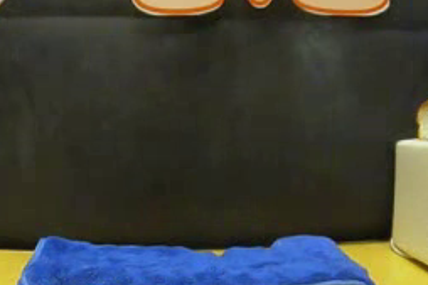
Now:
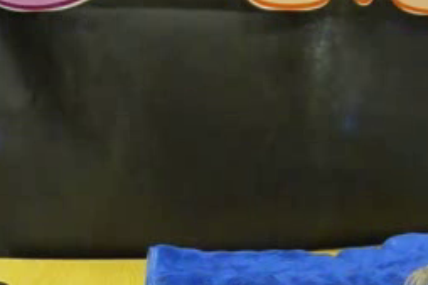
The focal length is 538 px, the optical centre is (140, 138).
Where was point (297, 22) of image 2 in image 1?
[193, 26]
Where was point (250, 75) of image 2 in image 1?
[145, 78]
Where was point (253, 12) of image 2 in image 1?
[145, 18]
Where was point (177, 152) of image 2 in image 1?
[79, 151]
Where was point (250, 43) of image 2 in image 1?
[145, 47]
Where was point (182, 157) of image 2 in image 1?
[84, 156]
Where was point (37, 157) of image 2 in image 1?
out of view
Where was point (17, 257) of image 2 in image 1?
out of view
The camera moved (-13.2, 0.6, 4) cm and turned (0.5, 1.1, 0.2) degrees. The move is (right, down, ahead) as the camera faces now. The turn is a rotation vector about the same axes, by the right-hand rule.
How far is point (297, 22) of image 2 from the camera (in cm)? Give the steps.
Match in image 1: (193, 26)
Lens distortion: too large to triangulate
Depth by eye ≈ 59.1 cm
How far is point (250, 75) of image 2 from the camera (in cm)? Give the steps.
Match in image 1: (145, 78)
Lens distortion: too large to triangulate
Depth by eye ≈ 60.5 cm
